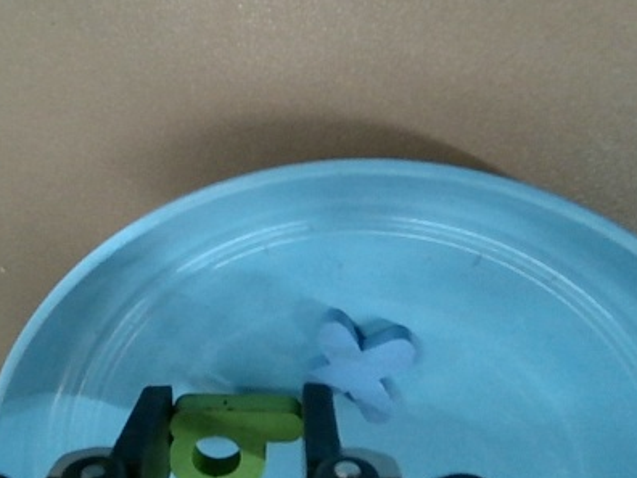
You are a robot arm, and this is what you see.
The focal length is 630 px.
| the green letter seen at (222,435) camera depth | 149 mm |
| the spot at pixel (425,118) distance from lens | 152 mm |
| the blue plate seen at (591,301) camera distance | 152 mm |
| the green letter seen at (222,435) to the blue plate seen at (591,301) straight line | 93 mm |
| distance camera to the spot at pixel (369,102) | 151 mm |
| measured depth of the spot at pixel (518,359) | 163 mm |
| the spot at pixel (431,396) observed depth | 168 mm |
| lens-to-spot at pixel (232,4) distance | 146 mm |
